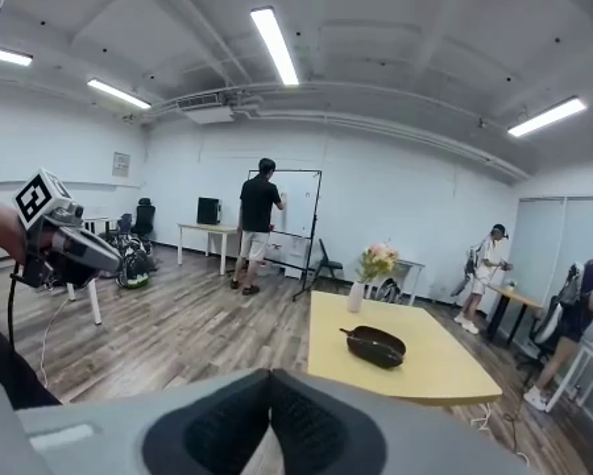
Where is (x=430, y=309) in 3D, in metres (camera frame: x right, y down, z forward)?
(2.410, 1.180, 3.087)

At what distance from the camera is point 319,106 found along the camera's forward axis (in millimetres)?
3506

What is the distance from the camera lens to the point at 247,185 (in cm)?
235.5

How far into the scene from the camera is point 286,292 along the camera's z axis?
287.0 cm

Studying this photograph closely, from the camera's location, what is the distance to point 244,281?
2816 mm

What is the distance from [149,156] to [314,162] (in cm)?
424.4

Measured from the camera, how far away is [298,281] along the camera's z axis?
3453 mm

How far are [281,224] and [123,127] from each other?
4.637 meters

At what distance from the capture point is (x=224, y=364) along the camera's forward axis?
3.960 ft

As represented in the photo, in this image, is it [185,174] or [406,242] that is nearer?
[406,242]

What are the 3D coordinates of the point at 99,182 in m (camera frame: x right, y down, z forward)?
(-4.268, -1.423, 3.182)

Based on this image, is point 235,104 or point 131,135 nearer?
point 235,104

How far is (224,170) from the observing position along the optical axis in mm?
4036

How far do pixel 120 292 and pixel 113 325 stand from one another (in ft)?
2.544

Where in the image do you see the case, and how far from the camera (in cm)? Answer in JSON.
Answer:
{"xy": [378, 346], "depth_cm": 50.2}

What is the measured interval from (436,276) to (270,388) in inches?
172.21

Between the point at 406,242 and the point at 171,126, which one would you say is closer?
the point at 406,242

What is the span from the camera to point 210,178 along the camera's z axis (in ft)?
13.424
